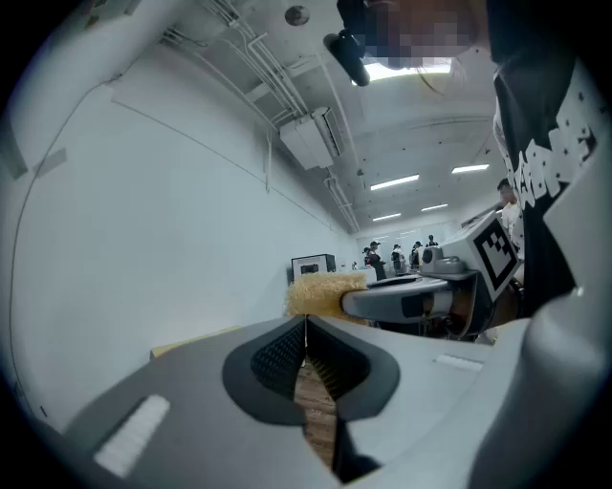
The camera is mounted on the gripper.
> What is the direct line distance between the scrubber at (320, 291) and the point at (303, 216) in inches? Tell me briefly.
About 92.2 inches apart.
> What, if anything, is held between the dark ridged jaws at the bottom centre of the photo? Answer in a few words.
Nothing
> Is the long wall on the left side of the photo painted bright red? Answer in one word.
No
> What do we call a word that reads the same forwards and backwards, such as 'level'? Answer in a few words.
A palindrome
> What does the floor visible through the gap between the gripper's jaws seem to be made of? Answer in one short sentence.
It seems to be made of wood or a wood-look material.
